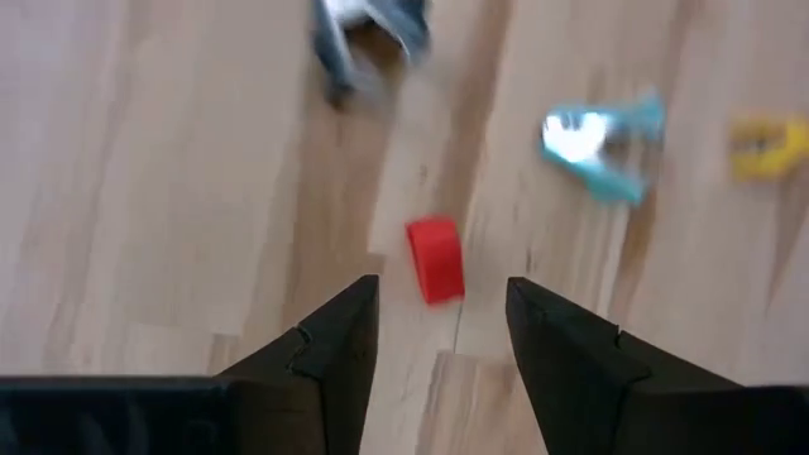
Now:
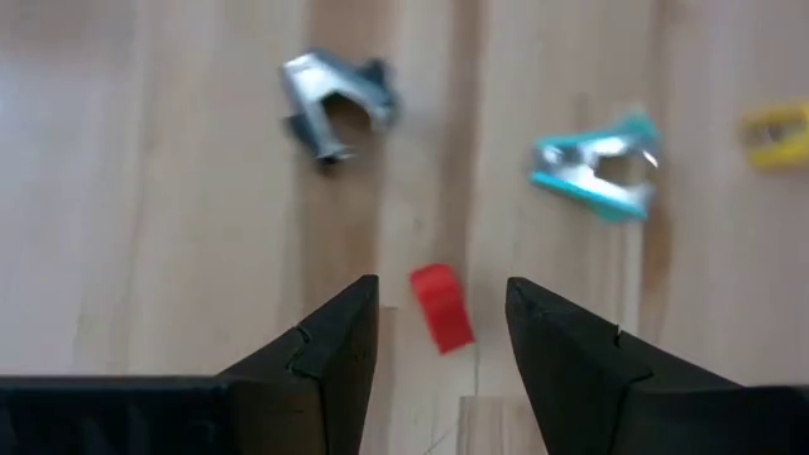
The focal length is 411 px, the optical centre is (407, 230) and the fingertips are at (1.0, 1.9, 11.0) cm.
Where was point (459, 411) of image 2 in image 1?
[434, 366]
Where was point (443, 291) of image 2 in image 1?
[439, 246]
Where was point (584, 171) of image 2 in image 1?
[590, 147]
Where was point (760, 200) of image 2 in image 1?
[732, 205]
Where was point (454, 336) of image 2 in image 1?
[443, 290]
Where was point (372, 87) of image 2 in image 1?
[406, 17]
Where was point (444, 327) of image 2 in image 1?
[438, 279]
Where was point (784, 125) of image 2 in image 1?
[767, 138]
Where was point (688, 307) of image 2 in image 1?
[655, 293]
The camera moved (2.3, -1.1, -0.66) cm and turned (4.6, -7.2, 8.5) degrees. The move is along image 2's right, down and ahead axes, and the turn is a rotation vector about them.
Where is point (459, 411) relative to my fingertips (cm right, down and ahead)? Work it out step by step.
Same point in image 1: (434, 366)
Lens distortion: small
Corrected for the turn = (434, 366) rotated by (-4.6, 7.2, -8.5) degrees = (512, 397)
Disparity in x = 512 - 459 = 53 px
Pixels from centre = 512 - 407 = 105 px
Depth = (focal length * move right - pixels from centre * move ahead) / disparity = (411 * 2.3 - 105 * (-0.66)) / 53 = (945.3 - (-69.3)) / 53 = 1014.6 / 53 = 19.1 cm
Right of the camera = (x - centre x) * depth / focal length = (459 - 407) * 19.1 / 411 = 2.4 cm
Down from the camera = (y - centre y) * depth / focal length = (411 - 230) * 19.1 / 411 = 8.4 cm
Offset = (right, down, depth) - fingertips = (2.4, 8.4, 19.1) - (1.0, 1.9, 11.0) = (1.4, 6.5, 8.1) cm
Between the fingers? no
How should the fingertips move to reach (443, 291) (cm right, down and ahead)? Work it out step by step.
Same point in image 1: (439, 246)
Lens distortion: small
Corrected for the turn = (439, 246) rotated by (-4.6, 7.2, -8.5) degrees = (497, 271)
Disparity in x = 497 - 443 = 54 px
Pixels from centre = 497 - 407 = 90 px
Depth = (focal length * move right - pixels from centre * move ahead) / disparity = (411 * 2.3 - 90 * (-0.66)) / 54 = (945.3 - (-59.4)) / 54 = 1004.7 / 54 = 18.6 cm
Right of the camera = (x - centre x) * depth / focal length = (443 - 407) * 18.6 / 411 = 1.6 cm
Down from the camera = (y - centre y) * depth / focal length = (291 - 230) * 18.6 / 411 = 2.8 cm
Offset = (right, down, depth) - fingertips = (1.6, 2.8, 18.6) - (1.0, 1.9, 11.0) = (0.6, 0.9, 7.6) cm
Between the fingers? no
